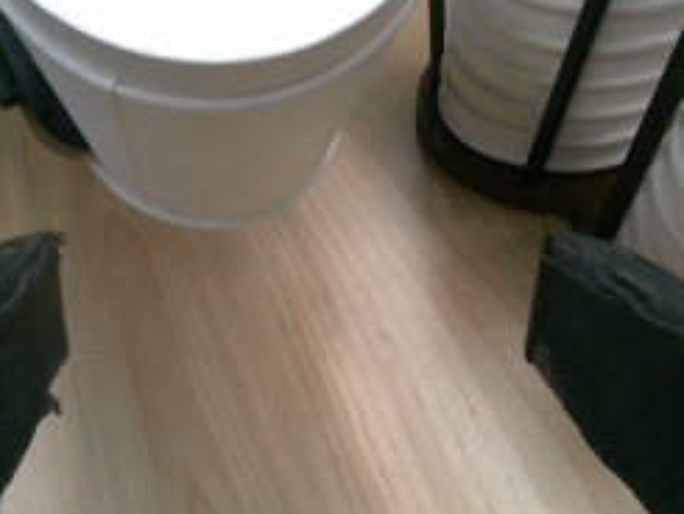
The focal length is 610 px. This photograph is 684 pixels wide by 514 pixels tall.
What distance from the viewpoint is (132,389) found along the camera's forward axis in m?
0.21

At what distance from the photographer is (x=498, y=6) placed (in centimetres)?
19.9

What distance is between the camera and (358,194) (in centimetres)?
25.8

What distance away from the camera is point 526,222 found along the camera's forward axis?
247 millimetres

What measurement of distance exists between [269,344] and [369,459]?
0.173 feet

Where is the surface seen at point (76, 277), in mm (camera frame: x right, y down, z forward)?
(-111, 9, 241)

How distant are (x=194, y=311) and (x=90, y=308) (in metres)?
0.04

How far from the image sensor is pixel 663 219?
17.7 centimetres

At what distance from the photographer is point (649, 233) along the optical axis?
0.18 meters

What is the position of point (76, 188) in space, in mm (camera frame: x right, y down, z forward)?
(-124, -32, 267)

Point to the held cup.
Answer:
[216,79]

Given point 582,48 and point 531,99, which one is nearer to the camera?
point 582,48

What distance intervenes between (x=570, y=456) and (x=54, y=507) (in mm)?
165

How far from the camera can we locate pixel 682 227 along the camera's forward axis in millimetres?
170

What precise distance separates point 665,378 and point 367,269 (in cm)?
16.5

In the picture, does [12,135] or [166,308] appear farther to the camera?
[12,135]

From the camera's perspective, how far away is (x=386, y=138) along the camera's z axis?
274mm

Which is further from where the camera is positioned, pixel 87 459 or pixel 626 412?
pixel 87 459
